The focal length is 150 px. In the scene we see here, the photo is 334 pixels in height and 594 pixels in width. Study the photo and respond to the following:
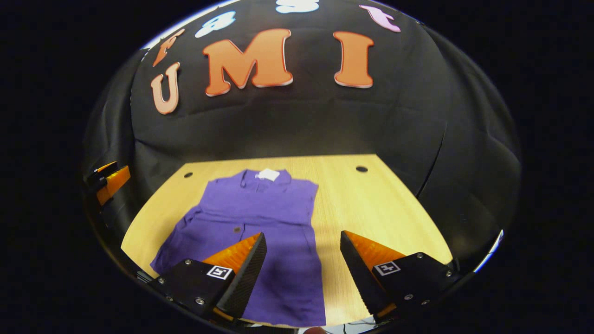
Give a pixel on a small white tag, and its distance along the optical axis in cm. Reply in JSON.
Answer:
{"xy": [268, 174], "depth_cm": 57.6}

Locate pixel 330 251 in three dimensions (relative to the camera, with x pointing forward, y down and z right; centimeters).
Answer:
(27.6, 19.6, 7.0)

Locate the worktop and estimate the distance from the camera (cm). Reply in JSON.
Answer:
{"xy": [371, 204], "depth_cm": 40.7}

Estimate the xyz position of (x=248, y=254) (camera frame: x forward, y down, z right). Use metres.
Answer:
(0.100, 0.078, -0.041)

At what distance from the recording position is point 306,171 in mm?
610

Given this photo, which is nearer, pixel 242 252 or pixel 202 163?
pixel 242 252

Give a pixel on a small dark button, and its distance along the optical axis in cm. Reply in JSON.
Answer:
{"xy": [236, 229], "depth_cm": 31.4}

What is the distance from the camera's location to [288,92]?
0.483 metres

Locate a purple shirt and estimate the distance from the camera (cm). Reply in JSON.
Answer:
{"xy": [260, 218], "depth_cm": 34.0}

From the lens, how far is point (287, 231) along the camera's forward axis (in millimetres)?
324

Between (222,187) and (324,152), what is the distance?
0.484 meters

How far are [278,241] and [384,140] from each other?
66.7 centimetres

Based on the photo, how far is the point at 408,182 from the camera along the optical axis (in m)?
0.722

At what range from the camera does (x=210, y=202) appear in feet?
1.273

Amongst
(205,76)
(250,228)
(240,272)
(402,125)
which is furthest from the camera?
(402,125)

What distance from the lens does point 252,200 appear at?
1.333 ft

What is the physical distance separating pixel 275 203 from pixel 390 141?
62.1 centimetres

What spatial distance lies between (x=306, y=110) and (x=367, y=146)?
358mm

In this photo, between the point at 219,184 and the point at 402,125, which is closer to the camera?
the point at 219,184

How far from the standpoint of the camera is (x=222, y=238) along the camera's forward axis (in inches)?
11.16

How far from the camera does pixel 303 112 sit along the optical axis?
0.549 metres
